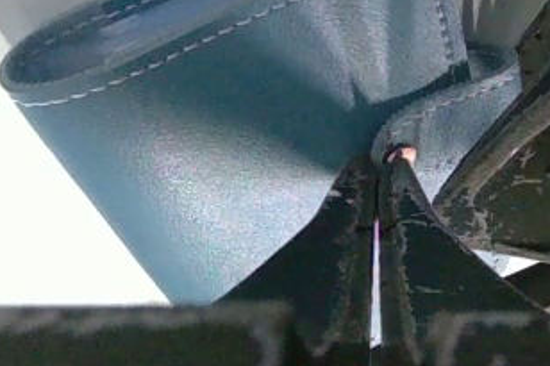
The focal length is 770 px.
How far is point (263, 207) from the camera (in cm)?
14.7
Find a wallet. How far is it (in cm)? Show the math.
Position in the image: (263, 66)
Opposite edges: (79, 185), (454, 5)
Apparent size = sqrt((454 - 79)^2 + (185 - 5)^2) = 416 px
Actual size: about 7.2 cm
Depth = focal length * actual size / apparent size = 770 * 7.2 / 416 = 13.3 cm
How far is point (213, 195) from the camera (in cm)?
14.1
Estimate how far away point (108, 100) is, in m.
0.12
